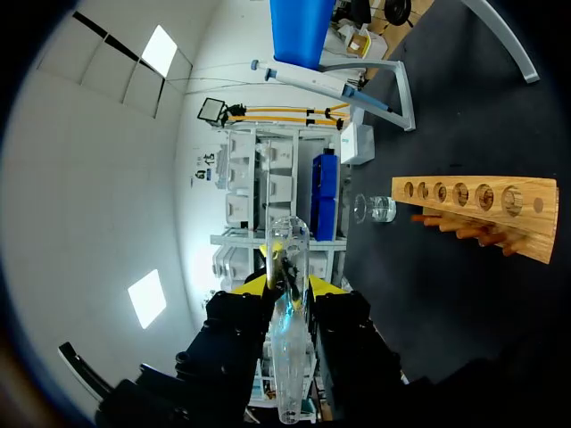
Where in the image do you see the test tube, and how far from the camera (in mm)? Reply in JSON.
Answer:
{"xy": [287, 340], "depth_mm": 112}

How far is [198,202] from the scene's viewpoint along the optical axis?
236.8 cm

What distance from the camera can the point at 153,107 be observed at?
1571 mm

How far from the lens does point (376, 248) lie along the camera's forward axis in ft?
1.516

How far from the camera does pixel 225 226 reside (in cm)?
240.0

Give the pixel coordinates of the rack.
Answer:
(483, 209)

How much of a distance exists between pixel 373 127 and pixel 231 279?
2.029m

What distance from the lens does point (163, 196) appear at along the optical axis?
6.915 ft

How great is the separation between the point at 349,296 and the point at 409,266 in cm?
29.7

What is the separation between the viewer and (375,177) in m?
0.481

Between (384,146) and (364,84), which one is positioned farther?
(364,84)

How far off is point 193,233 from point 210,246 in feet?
1.042

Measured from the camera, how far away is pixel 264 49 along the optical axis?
2101 millimetres

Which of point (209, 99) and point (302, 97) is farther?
point (302, 97)

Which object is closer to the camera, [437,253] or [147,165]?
[437,253]

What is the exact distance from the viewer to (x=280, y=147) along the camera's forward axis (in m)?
1.723

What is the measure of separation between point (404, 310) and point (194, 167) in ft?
8.688

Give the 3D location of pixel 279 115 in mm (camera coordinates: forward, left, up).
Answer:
(2145, 121, 1154)

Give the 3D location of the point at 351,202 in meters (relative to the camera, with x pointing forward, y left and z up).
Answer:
(0.696, -0.236, 0.020)
